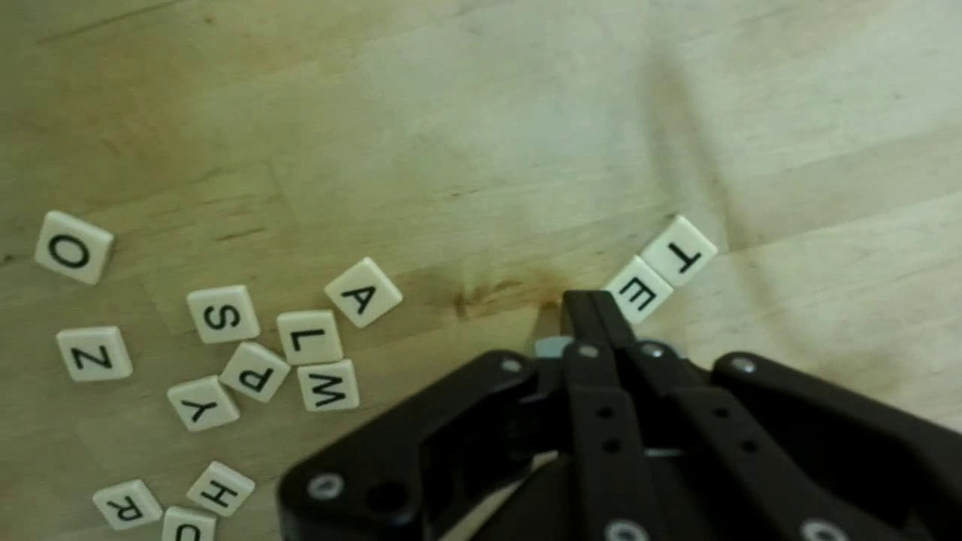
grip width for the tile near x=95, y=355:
0.8 in
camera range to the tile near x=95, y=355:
7.3 in
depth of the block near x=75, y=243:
6.7 in
